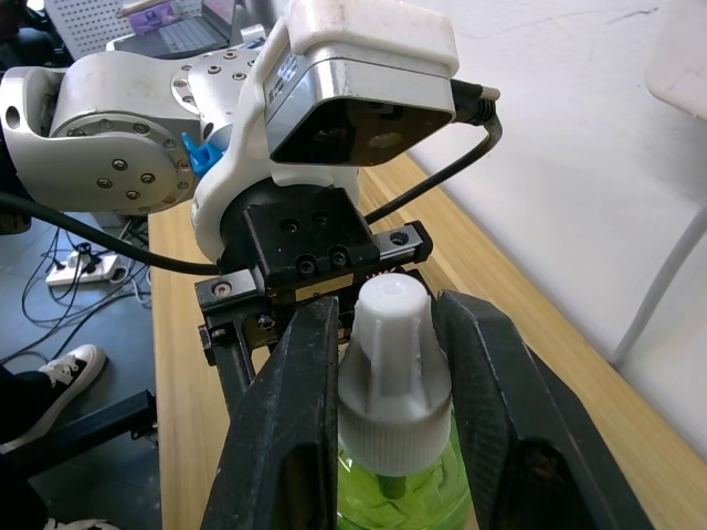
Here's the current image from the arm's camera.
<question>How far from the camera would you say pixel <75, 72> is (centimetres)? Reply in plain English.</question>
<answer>Relative to the camera, pixel <75, 72> sits at a depth of 17.5 cm.</answer>
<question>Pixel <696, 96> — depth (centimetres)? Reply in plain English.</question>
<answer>Relative to the camera, pixel <696, 96> sits at a depth of 16.2 cm.</answer>
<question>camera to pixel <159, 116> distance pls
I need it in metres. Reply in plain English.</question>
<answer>From the viewpoint of this photo, pixel <159, 116> is 0.166 m away.</answer>
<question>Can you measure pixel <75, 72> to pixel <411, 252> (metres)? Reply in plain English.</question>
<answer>The distance separating pixel <75, 72> and pixel <411, 252> is roughly 0.156 m.</answer>
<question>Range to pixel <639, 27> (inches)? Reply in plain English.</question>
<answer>The camera is separated from pixel <639, 27> by 8.2 in.</answer>
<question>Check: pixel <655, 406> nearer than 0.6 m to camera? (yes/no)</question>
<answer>Yes</answer>
